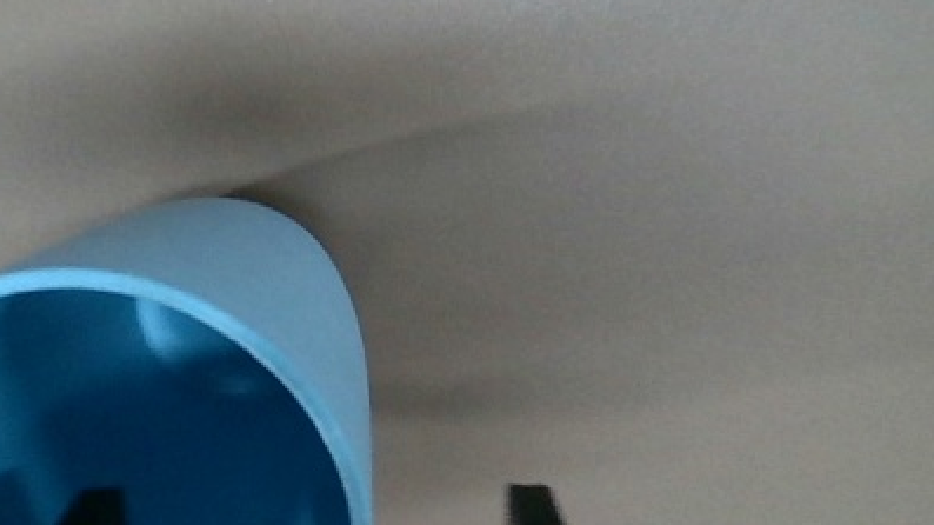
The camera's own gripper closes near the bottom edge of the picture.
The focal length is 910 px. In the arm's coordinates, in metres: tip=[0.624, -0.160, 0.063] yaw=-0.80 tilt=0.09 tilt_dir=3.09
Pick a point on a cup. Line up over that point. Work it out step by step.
Cup: pixel (234, 380)
Where the gripper would land: (315, 523)
Error right in the picture ≈ -0.028 m
Error up in the picture ≈ 0.001 m
Picture right, in the arm's axes = (cos(yaw), sin(yaw)) = (cos(-0.80), sin(-0.80)) = (0.697, -0.717)
Picture up, in the arm's axes = (-sin(yaw), cos(yaw)) = (0.717, 0.697)
Move = error right × picture right + error up × picture up = -0.028 × (0.697, -0.717) + 0.001 × (0.717, 0.697) = (-0.019, 0.021) m
New position = tip + move = (0.624, -0.160) + (-0.019, 0.021) = (0.605, -0.139) m
Distance to move = √((-0.019)² + 0.021²) = 0.028 m
Lined up before moving (within 0.02 m)? 0.028 ≥ 0.02, so no
